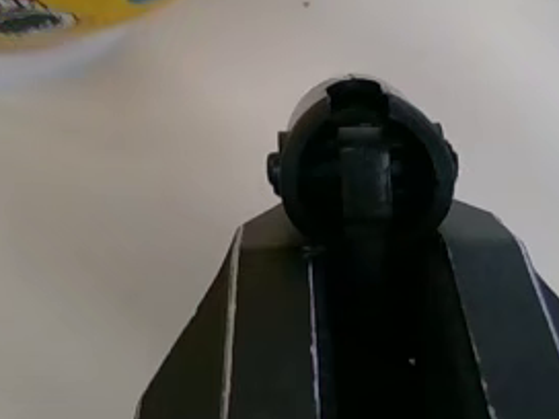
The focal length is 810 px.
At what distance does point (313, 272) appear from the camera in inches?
3.03

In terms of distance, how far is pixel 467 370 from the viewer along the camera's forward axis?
0.07 metres

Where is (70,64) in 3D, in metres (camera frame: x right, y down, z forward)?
(-0.055, -0.038, 0.212)

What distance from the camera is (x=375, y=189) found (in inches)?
3.17

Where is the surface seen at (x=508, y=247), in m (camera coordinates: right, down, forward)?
(0.022, 0.004, 0.079)

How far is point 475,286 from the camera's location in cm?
7.3

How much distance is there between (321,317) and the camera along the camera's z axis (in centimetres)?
7.1

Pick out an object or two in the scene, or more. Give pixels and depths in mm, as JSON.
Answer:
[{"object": "black fitting", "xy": [364, 161], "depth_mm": 81}]

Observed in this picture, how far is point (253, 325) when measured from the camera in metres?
0.07

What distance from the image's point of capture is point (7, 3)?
0.504 ft

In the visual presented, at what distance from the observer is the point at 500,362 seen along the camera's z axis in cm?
6.6
